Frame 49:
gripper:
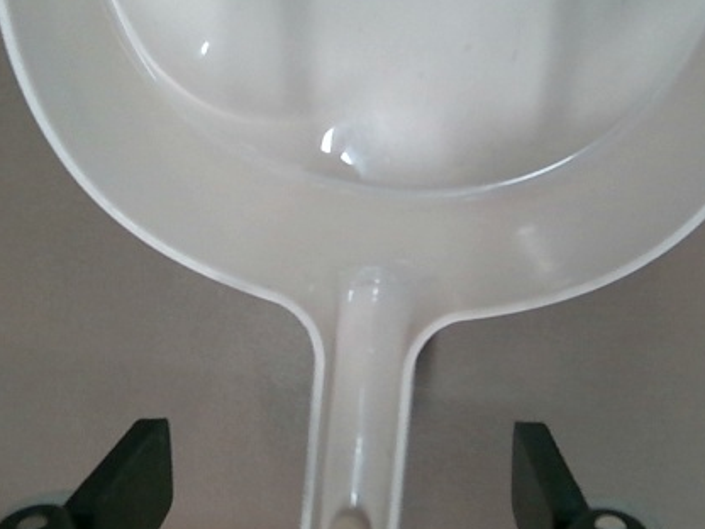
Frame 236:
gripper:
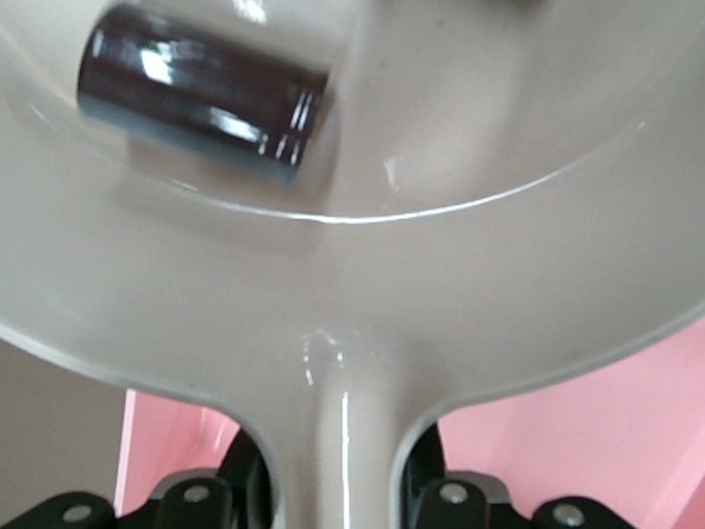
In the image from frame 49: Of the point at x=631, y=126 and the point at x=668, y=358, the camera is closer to the point at x=631, y=126.
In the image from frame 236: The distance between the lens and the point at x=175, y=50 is 15.6 cm.
